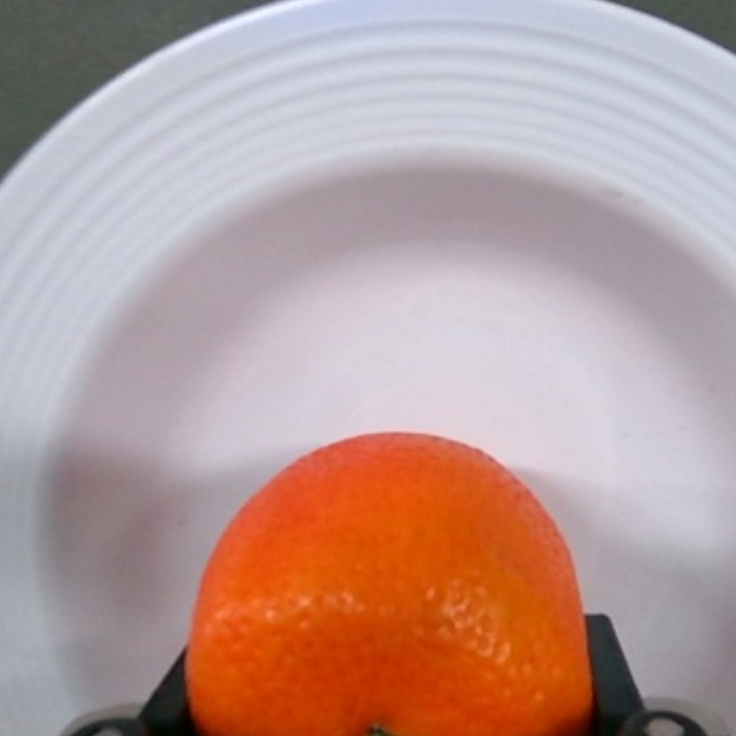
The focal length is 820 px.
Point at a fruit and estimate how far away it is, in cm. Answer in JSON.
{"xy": [392, 671], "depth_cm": 10.8}
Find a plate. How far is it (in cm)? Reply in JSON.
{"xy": [512, 221], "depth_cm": 16.7}
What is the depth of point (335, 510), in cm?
11.9
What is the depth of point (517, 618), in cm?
11.3
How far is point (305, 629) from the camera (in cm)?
10.9
